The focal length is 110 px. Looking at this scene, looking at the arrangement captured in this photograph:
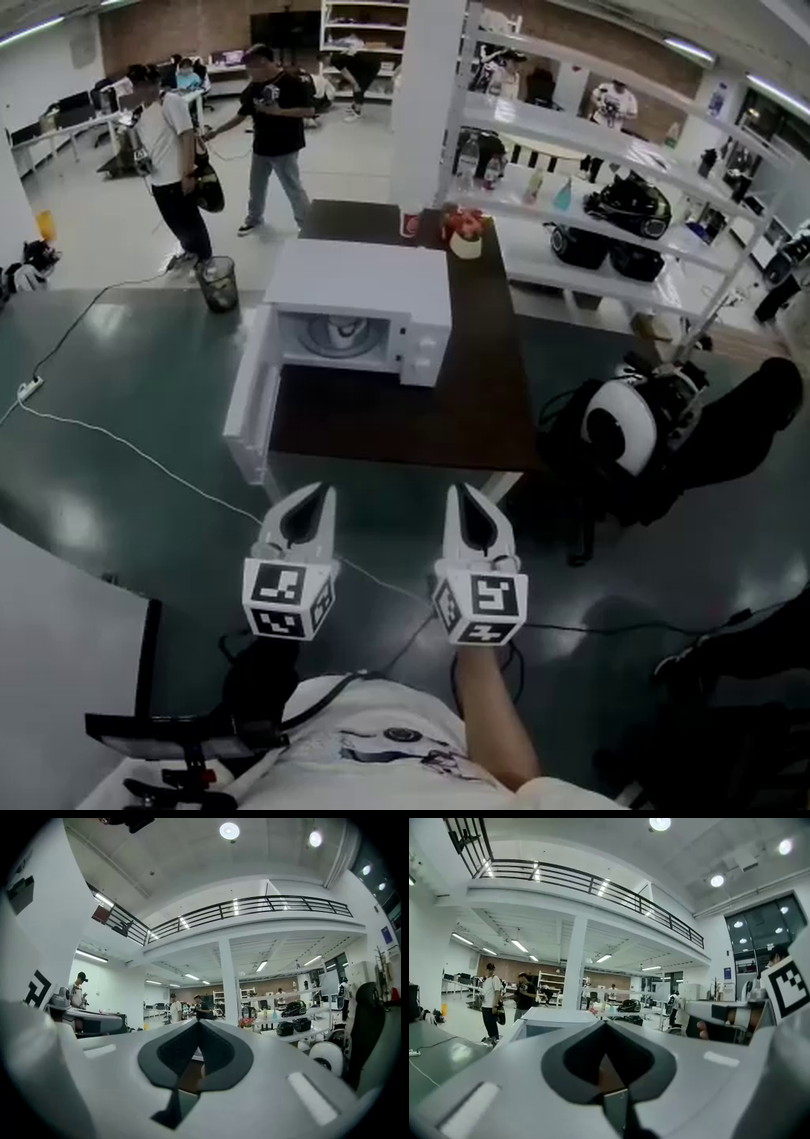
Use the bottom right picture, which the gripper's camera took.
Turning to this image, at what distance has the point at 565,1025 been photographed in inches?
20.96

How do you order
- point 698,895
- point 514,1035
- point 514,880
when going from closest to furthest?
point 514,1035 → point 514,880 → point 698,895

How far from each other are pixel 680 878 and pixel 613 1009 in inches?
195.18

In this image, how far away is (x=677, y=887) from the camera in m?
3.109

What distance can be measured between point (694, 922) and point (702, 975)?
7.893 ft

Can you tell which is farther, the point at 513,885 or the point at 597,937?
the point at 597,937

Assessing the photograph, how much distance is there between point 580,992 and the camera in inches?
65.99

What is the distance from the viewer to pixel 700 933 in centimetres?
416.5

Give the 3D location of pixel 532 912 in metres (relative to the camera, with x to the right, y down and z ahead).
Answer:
(-1.263, -1.076, 1.398)

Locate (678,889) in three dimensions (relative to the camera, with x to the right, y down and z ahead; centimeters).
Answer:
(270.7, -331.6, 313.1)

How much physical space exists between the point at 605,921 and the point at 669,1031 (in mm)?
1843

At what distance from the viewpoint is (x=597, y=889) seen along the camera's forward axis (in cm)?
190.5

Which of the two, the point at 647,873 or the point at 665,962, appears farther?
the point at 665,962

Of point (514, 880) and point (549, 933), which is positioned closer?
point (514, 880)

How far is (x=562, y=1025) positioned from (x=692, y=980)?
5711mm

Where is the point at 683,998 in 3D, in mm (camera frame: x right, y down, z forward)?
(3232, 893, 4390)

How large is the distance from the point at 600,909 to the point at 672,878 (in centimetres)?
362.0

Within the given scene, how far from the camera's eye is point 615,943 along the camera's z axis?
323.5 centimetres

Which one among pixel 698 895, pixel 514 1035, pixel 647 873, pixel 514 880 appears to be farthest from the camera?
pixel 698 895

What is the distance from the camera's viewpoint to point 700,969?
13.833 feet

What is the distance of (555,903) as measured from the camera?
1413 mm

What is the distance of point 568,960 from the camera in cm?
153.0

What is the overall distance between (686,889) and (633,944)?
3.763 metres
